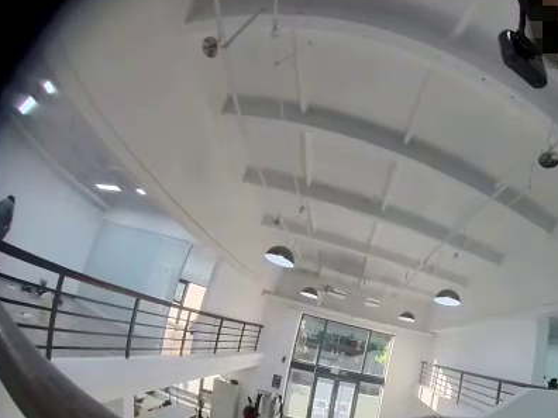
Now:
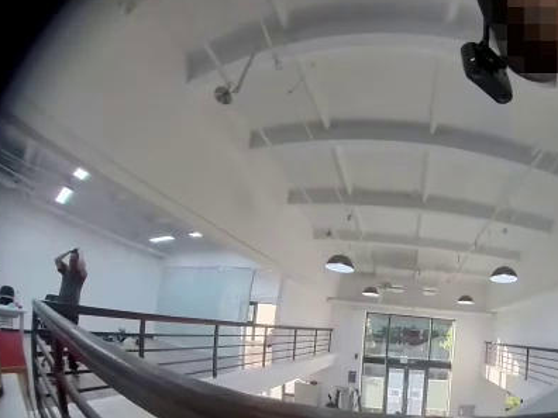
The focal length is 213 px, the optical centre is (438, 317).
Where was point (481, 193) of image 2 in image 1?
[439, 214]
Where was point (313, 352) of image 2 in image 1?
[238, 348]
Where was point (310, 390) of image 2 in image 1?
[230, 390]
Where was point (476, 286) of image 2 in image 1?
[421, 304]
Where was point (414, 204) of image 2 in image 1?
[372, 211]
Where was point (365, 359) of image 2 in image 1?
[293, 364]
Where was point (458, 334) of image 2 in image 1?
[395, 350]
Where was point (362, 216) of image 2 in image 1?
[316, 211]
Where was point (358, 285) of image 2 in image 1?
[298, 282]
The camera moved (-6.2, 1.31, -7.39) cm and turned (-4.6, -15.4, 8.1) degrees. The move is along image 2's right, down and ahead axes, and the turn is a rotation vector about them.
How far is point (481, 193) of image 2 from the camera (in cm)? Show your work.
Match in image 1: (439, 214)
Lens distortion: too large to triangulate
Depth by eye: about 296.2 cm
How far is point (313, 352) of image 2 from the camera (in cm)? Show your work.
Match in image 1: (238, 348)
Lens distortion: too large to triangulate
Depth by eye: about 515.1 cm
